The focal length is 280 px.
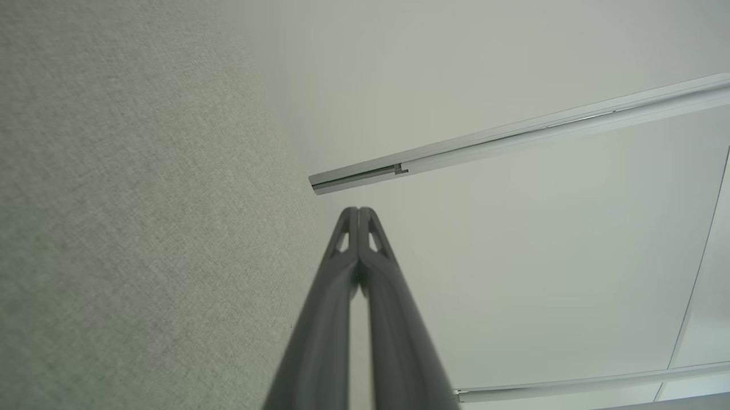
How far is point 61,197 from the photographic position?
130 millimetres

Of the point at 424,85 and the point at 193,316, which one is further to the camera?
the point at 424,85

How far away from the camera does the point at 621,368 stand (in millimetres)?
967

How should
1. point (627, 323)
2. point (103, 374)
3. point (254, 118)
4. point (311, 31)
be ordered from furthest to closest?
point (627, 323)
point (311, 31)
point (254, 118)
point (103, 374)

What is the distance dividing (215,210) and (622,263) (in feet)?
3.385

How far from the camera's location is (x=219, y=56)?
28.1 centimetres

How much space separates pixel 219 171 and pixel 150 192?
6.6cm

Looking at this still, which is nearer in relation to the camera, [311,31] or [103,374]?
[103,374]

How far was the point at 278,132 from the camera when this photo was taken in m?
0.360

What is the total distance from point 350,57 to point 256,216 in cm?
47.2

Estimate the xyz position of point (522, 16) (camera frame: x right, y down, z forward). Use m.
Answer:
(0.311, -0.355, 0.535)

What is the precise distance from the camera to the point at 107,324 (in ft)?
0.449

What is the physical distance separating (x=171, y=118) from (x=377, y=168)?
55.2cm

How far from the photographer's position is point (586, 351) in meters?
0.943

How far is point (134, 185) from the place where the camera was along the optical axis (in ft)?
0.545

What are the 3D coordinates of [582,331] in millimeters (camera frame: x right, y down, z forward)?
(725, 451, 900)

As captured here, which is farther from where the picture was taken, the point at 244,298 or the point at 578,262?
the point at 578,262

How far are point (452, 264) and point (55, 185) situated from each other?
2.769 feet

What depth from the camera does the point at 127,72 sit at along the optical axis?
17.7 cm

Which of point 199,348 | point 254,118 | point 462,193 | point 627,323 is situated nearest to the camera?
point 199,348

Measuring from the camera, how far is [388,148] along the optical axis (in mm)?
693

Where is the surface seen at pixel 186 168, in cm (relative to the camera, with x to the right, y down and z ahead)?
(-13.3, -2.1, 20.5)

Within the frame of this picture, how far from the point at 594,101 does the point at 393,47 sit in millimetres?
452
